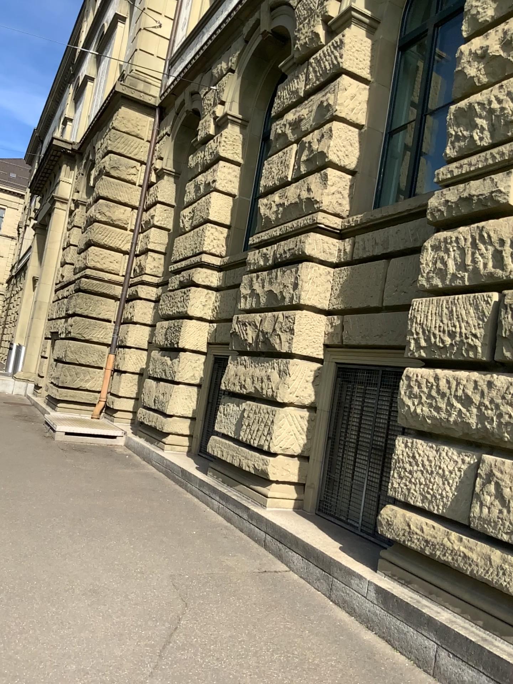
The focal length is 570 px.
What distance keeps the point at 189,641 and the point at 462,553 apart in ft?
5.50

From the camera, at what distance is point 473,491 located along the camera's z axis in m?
3.45

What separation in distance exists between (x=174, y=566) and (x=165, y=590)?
40 centimetres

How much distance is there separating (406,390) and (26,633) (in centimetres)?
281

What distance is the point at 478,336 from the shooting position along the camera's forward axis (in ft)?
11.9

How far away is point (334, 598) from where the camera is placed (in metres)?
4.02

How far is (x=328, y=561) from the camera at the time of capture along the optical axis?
14.4 feet

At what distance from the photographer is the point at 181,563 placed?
430cm

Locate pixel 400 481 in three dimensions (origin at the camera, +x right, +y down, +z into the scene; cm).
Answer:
(102, 103, 400)

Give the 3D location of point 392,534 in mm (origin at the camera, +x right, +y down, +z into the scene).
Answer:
(944, 1375, 3914)

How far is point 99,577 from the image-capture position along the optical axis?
388cm

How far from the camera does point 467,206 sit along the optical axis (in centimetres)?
400

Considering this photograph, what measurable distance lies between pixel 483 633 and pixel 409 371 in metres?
1.67

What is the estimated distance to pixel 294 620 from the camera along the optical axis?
146 inches

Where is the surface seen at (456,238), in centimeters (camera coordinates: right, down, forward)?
(139, -67, 392)

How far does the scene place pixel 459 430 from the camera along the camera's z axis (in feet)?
12.0
